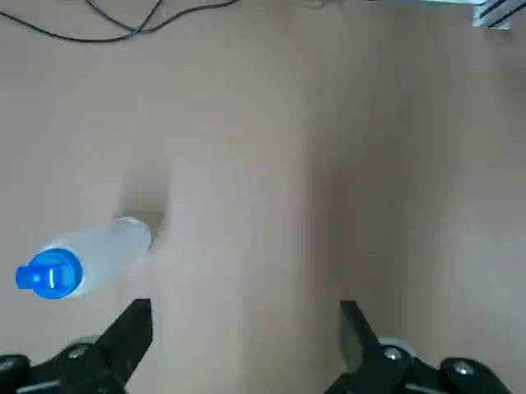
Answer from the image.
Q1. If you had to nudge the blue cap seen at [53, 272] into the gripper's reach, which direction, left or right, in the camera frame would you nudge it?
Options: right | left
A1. right

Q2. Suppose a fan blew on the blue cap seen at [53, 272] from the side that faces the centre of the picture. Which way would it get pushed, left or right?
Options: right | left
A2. left

